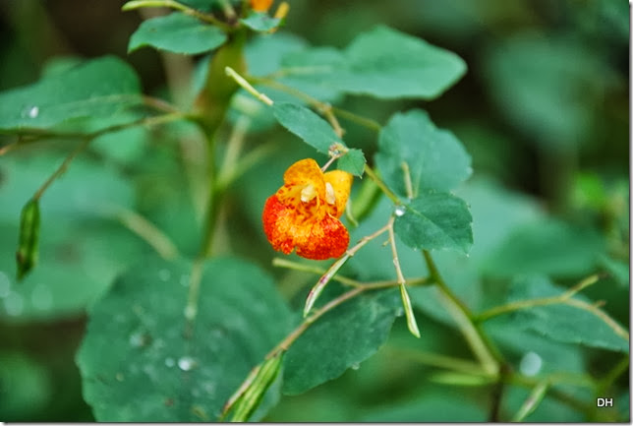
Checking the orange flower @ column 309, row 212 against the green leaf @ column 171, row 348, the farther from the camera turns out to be the green leaf.
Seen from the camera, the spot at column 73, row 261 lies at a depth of 36.6 centimetres.
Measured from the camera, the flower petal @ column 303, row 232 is 20.1 centimetres away.
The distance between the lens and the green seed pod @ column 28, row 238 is 23.7 centimetres.
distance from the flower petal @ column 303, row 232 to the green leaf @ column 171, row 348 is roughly 6.4 centimetres
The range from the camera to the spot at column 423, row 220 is 20.5 centimetres.
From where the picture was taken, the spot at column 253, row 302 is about 26.2 centimetres away.
